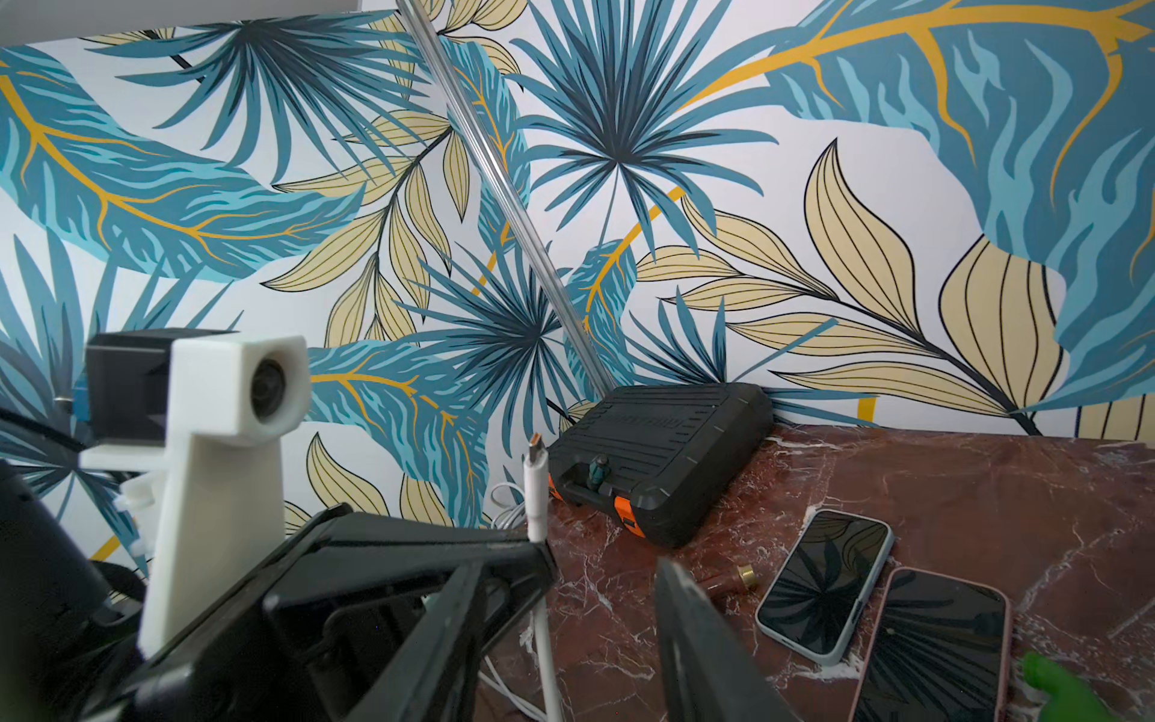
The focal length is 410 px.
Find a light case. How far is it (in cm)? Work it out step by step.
Location: (824, 582)
Opposite edges: (794, 649), (852, 514)
Apparent span = sqrt((852 - 794)^2 + (649 - 514)^2) = 147 px
True span ≈ 14.9 cm
Distance from the camera = focal length * true span / apparent span = 410 * 14.9 / 147 = 41.6 cm
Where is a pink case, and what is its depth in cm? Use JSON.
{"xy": [930, 651], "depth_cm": 30.4}
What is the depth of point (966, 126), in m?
0.365
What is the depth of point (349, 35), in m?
0.741
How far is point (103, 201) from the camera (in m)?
0.553
